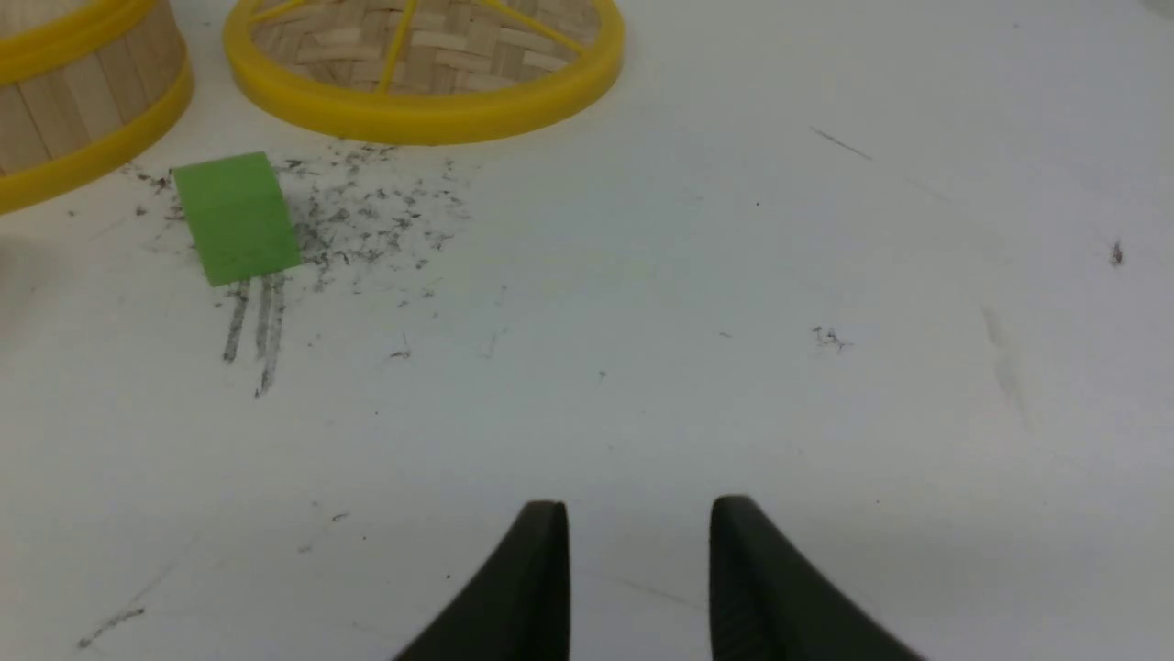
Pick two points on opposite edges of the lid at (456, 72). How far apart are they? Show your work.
Actual size ≈ 20.0 cm
Opposite edges: (233, 72), (619, 72)
Size in the image = 619 − 233 = 386 px
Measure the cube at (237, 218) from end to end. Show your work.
Actual size ≈ 4.6 cm
Opposite edges: (221, 159), (253, 276)
Size in the image = √((253 − 221)² + (276 − 159)²) = 121 px
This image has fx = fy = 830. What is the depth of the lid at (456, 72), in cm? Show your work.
Depth = focal length × actual size / size in the image = 830 × 20.0 / 386 = 43.0 cm
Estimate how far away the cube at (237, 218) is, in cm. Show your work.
Depth = focal length × actual size / size in the image = 830 × 4.6 / 121 = 31.6 cm
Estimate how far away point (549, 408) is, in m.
0.286
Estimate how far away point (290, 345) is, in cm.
30.3
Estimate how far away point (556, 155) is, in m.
0.407
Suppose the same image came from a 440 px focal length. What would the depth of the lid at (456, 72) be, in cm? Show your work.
Depth = focal length × actual size / size in the image = 440 × 20.0 / 386 = 22.8 cm
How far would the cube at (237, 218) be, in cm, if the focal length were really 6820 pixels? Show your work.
Depth = focal length × actual size / size in the image = 6820 × 4.6 / 121 = 259.3 cm
